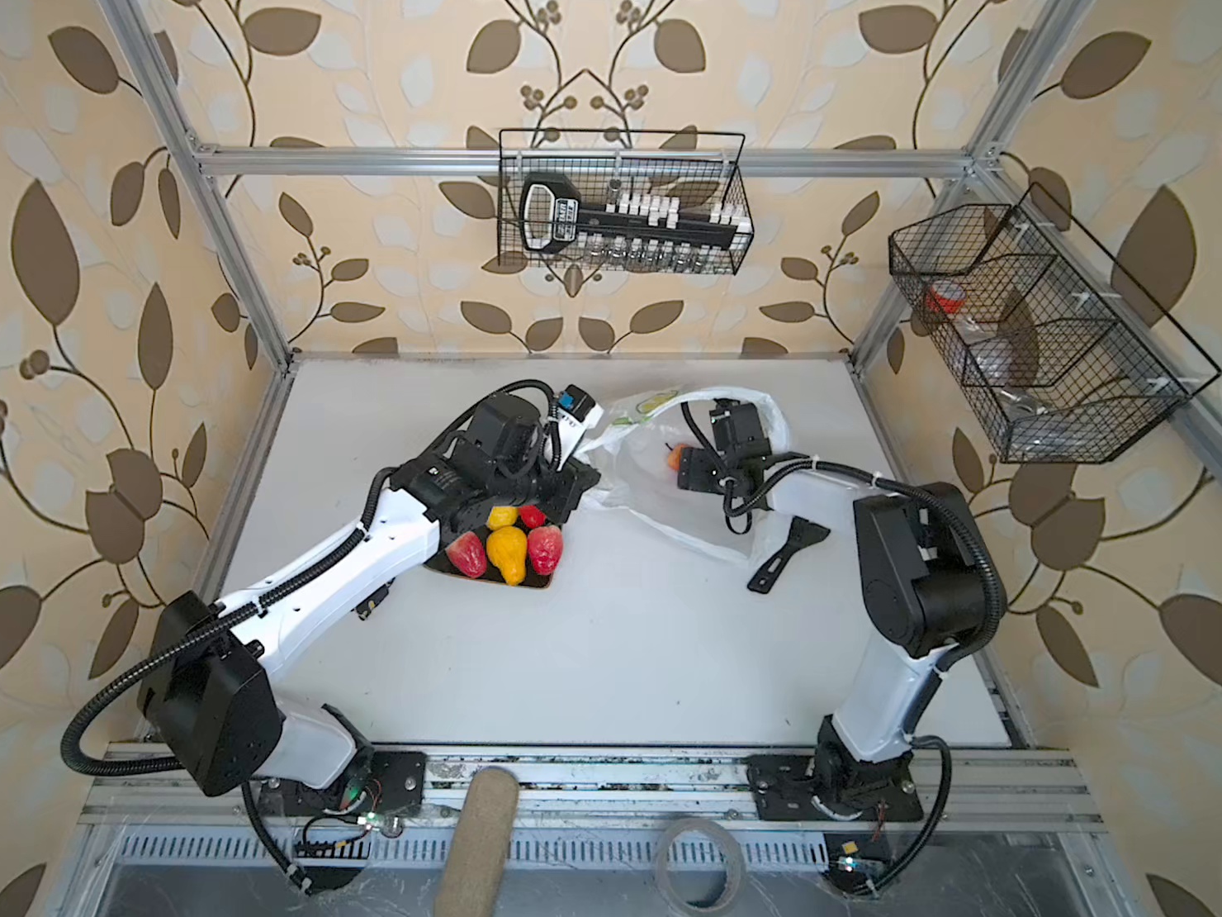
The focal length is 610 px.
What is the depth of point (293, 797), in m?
0.741
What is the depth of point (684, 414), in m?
0.824
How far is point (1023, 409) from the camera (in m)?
0.724
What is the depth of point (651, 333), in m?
1.221
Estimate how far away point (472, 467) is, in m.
0.601
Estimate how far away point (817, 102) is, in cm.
87.7
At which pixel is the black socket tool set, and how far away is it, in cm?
(653, 230), 83.8 cm
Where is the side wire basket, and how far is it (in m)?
(1062, 358), 0.741 m
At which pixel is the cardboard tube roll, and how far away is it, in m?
(476, 854), 0.679 m
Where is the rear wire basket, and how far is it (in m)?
(555, 211), 0.850 m
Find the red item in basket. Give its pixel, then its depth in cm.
(945, 296), 89.2 cm
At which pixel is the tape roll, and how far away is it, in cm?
(733, 855), 69.7 cm
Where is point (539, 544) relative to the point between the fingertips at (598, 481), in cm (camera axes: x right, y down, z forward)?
-7.3, 10.9, 14.5
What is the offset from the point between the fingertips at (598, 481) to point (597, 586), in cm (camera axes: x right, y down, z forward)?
1.4, 17.3, 14.1
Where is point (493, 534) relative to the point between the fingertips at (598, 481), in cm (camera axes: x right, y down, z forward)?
-14.3, 9.7, 15.8
